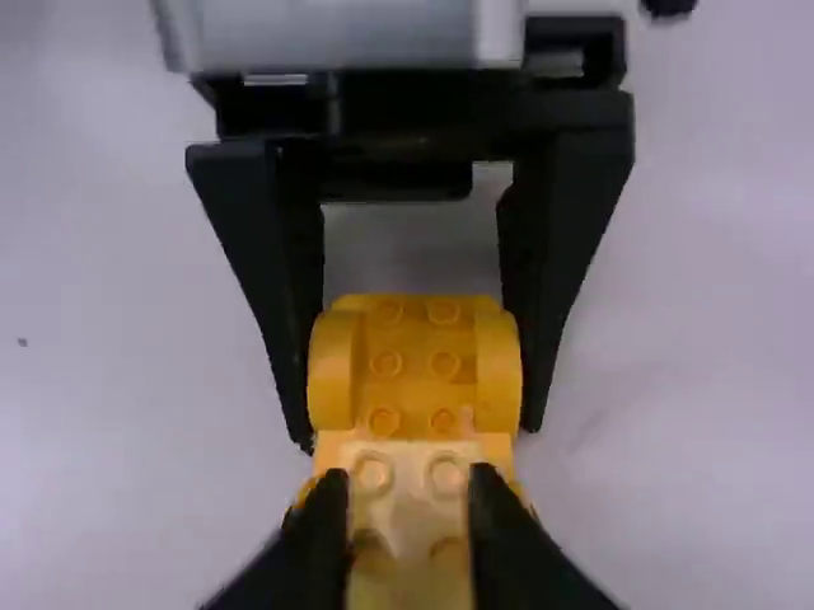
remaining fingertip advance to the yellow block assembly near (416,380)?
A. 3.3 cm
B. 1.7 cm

A

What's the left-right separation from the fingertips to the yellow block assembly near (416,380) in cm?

Right by 0.1 cm.

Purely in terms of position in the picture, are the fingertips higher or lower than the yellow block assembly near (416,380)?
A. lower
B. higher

A

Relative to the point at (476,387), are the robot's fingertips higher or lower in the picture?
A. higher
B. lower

B

